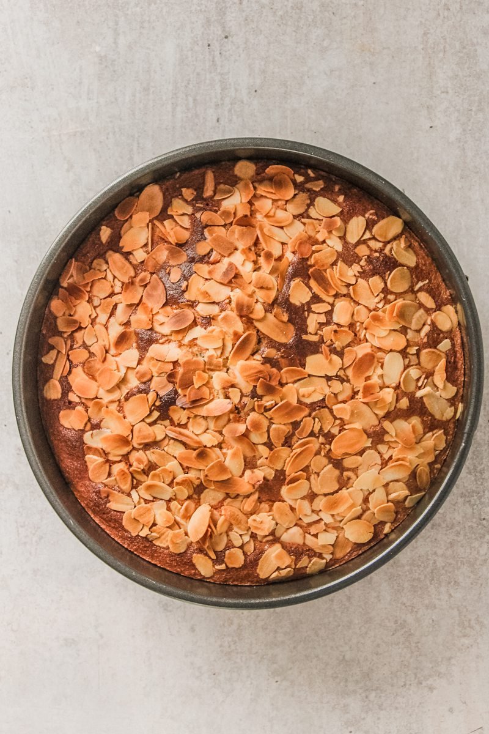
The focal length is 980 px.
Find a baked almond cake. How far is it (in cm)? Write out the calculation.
Location: (250, 371)
Opposite edges: (71, 485), (432, 260)
Span in the image = √((432 − 71)² + (485 − 260)²) = 425 px
Physical span ≈ 22.3 cm
Distance from the camera = focal length × physical span ÷ span in the image = 980 × 22.3 ÷ 425 = 51.4 cm
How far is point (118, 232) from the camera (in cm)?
52.1
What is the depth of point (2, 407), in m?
0.57
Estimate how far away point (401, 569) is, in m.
0.57
